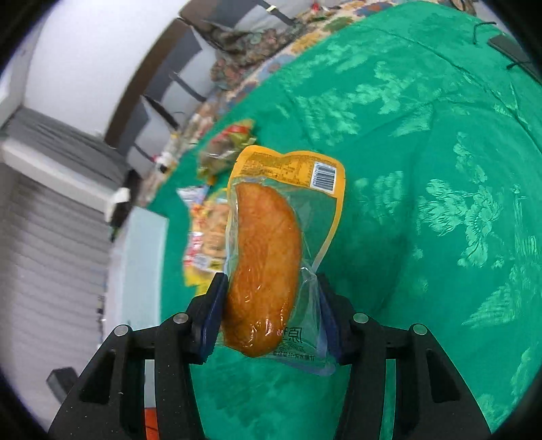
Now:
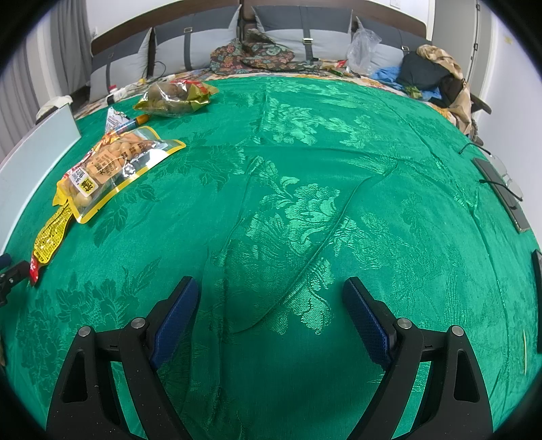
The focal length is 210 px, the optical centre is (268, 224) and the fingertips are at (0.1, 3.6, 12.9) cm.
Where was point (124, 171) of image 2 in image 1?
[230, 236]
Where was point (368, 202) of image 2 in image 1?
[427, 169]
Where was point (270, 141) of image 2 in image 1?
[327, 150]
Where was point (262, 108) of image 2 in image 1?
[298, 114]
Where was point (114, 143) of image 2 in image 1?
[209, 220]
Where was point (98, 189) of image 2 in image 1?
[224, 263]
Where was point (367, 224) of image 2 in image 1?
[432, 193]
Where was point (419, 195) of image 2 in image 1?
[466, 131]
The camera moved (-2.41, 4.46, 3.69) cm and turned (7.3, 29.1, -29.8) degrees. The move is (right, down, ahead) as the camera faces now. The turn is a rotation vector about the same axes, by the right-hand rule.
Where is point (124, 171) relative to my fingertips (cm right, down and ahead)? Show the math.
In image 1: (230, 236)
Lens distortion: too large to triangulate
Depth ≈ 17.2 cm
Right of the camera ≈ -14.7 cm
Down from the camera ≈ -5.4 cm
Offset = (right, down, depth) - fingertips = (-14.7, -5.4, 17.2) - (0.1, 3.6, 12.9) = (-14.8, -9.0, 4.3) cm
Would closing now pinch that exact spot? no
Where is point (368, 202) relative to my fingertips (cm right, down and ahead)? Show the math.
In image 1: (427, 169)
Lens distortion: too large to triangulate
Depth ≈ 15.4 cm
Right of the camera ≈ 8.1 cm
Down from the camera ≈ -1.8 cm
Offset = (right, down, depth) - fingertips = (8.1, -1.8, 15.4) - (0.1, 3.6, 12.9) = (8.0, -5.4, 2.5) cm
Would closing now pinch that exact spot? no
